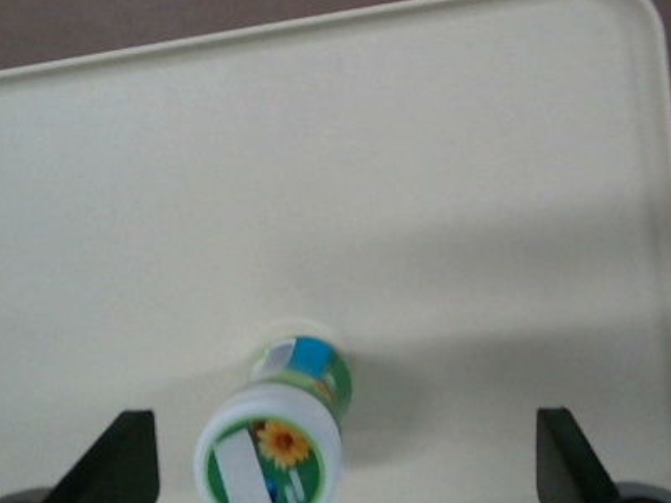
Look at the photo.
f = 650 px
fingertips → the green gum at (272, 451): 10.2 cm
